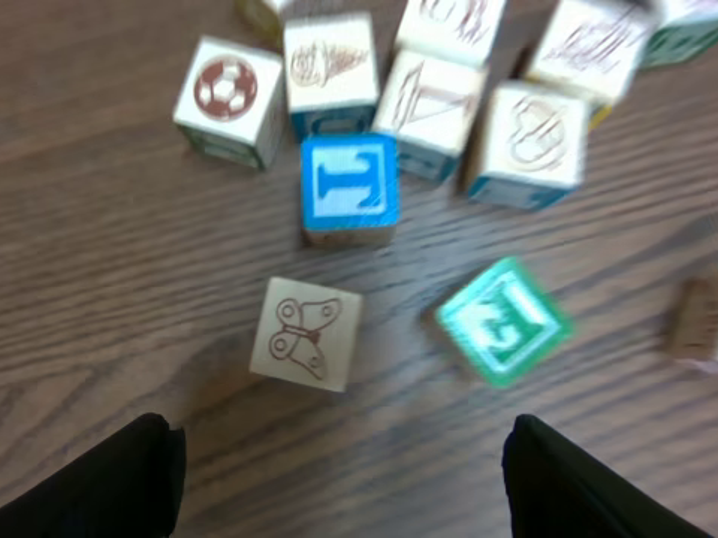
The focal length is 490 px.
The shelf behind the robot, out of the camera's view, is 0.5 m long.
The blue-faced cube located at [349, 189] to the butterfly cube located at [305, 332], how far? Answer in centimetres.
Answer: ~4.7 cm
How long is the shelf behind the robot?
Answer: The shelf behind the robot is 0.5 m long.
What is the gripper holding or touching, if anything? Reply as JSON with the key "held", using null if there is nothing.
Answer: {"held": null}
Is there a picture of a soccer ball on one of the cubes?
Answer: Yes, there is.
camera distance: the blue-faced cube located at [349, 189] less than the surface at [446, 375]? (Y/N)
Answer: Y.
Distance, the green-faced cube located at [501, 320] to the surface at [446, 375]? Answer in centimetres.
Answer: approx 3.8 cm
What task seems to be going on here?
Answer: Picking up or sorting toy blocks
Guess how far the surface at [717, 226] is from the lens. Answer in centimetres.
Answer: The camera is 18.3 cm from the surface at [717, 226].
